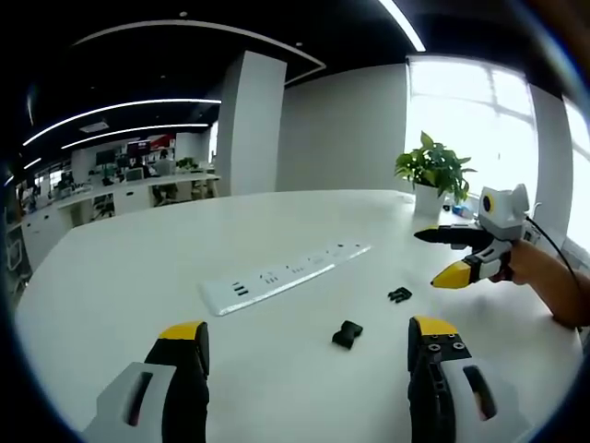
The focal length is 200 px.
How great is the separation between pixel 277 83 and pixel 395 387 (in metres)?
2.786

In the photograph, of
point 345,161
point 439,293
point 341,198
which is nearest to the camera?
point 439,293

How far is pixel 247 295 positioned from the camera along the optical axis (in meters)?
0.208

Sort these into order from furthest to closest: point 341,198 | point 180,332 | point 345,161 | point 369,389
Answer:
point 345,161
point 341,198
point 369,389
point 180,332

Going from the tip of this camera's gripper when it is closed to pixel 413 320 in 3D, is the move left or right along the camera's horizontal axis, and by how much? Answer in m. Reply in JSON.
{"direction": "right", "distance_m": 0.070}

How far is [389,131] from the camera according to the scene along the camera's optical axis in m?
1.946

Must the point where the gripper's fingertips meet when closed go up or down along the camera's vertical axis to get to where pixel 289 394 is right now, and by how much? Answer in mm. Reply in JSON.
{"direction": "down", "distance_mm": 65}

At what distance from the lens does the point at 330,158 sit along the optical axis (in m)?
2.603

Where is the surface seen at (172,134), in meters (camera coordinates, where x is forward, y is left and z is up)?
(3.910, 3.537, 2.637)

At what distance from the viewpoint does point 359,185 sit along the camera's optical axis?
239.3 centimetres

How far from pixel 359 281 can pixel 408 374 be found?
0.483 ft

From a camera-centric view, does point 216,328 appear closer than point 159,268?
Yes

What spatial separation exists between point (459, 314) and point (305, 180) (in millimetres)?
2975

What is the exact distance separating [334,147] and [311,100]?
3.066ft

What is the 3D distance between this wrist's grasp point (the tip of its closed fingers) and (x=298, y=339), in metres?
0.055

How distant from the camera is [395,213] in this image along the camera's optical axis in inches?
26.90

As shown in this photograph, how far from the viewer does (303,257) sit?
310 mm

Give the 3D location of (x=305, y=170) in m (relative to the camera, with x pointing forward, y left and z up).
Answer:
(2.958, -0.027, 0.965)

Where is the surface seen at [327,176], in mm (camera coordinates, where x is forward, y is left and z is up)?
(2706, -340, 789)

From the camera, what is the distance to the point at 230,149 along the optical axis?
2.042 meters

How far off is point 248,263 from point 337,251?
6.03 inches

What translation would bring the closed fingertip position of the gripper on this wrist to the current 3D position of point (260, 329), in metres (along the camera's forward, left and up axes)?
(0.039, 0.038, -0.040)

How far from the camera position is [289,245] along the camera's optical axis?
1.133 ft

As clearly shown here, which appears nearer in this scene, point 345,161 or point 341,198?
point 341,198

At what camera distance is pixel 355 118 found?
85.60 inches

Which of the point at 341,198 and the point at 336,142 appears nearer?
the point at 341,198

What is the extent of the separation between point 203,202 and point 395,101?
93.25 inches
